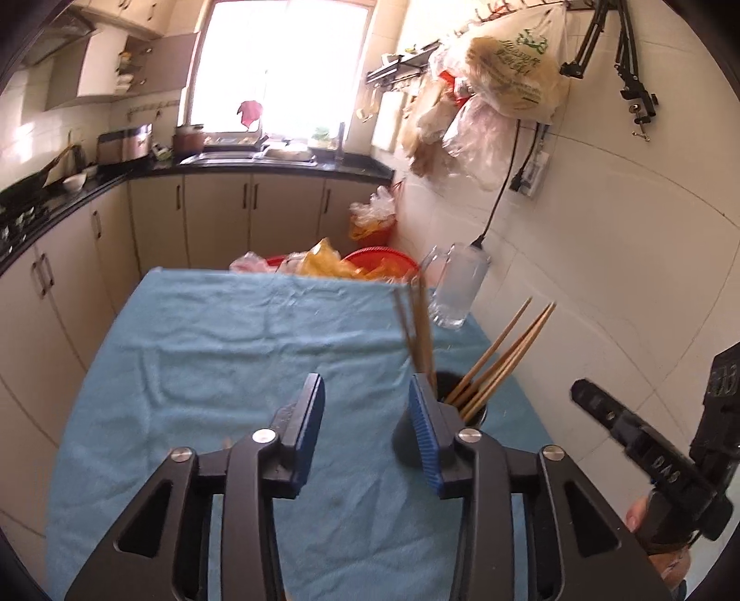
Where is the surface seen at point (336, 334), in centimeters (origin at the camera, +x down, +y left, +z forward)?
(4.3, 5.1, 45.6)

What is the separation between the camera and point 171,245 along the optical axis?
1267 millimetres

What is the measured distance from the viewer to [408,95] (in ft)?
3.716

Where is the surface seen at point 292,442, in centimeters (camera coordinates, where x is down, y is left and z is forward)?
(4.1, 2.3, 7.8)

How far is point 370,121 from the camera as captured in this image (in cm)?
153.3

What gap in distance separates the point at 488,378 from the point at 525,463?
228mm

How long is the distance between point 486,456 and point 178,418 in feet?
1.115

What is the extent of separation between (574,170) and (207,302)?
75.3 cm

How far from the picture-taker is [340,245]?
5.018ft

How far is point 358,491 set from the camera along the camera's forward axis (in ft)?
0.857

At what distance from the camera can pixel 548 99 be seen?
367 mm

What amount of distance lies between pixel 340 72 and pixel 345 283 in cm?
172.2

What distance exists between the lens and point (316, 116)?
5.111 ft

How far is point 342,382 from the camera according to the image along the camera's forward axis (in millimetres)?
383

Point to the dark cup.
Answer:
(463,407)

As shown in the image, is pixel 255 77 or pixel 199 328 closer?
pixel 199 328

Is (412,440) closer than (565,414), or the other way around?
(412,440)

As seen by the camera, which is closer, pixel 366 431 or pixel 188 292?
pixel 366 431
